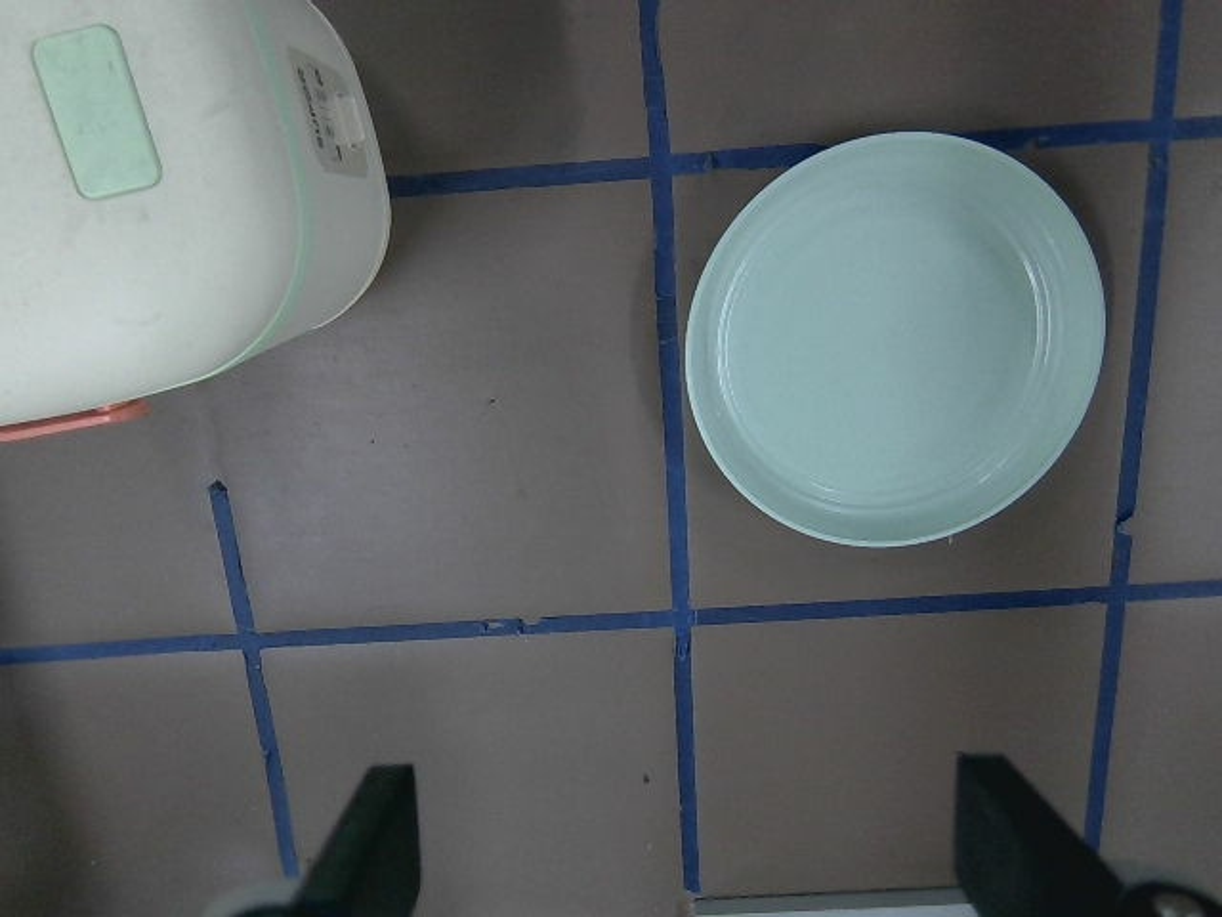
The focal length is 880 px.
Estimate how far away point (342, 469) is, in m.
0.47
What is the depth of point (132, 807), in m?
0.53
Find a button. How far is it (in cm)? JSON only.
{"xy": [94, 83], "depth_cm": 24.4}
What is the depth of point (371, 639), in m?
0.50
